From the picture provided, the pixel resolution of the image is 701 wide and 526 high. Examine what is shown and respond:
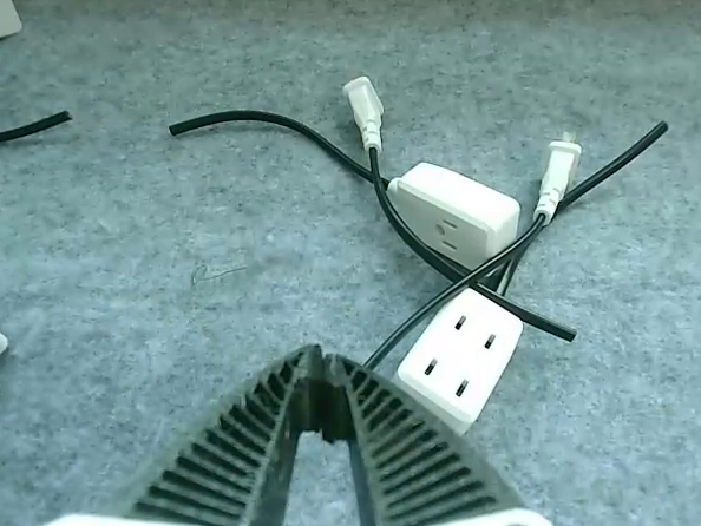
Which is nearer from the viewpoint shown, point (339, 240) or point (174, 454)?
point (174, 454)

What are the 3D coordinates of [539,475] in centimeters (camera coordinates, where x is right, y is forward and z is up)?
(6.2, 17.3, -7.0)

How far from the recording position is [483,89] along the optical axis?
29.0 centimetres

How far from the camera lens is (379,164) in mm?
256

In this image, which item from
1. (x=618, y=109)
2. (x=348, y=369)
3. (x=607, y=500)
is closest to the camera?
(x=348, y=369)

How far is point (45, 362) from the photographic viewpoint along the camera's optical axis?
0.19 metres

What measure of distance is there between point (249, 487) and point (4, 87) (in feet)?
0.93

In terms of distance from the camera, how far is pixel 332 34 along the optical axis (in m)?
0.32

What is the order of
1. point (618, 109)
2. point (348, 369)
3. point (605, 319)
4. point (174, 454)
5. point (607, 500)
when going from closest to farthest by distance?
point (174, 454) < point (348, 369) < point (607, 500) < point (605, 319) < point (618, 109)

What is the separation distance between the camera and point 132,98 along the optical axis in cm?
27.8

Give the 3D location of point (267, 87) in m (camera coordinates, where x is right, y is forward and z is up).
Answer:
(-0.044, 0.287, 0.093)

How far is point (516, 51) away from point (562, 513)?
0.824 ft

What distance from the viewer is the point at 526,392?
0.19 meters

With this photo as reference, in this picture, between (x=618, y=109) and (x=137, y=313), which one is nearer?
(x=137, y=313)

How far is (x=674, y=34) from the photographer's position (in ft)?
1.06

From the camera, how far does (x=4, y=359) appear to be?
0.630 feet

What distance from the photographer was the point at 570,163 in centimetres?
23.2

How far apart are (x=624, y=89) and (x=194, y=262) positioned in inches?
9.72

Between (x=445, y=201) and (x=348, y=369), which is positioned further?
(x=445, y=201)

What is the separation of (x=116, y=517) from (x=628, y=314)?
0.20 metres

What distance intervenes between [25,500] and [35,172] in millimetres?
145

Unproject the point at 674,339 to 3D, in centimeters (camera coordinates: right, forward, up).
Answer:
(12.6, 20.4, -3.0)

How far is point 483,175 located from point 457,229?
6.0 centimetres
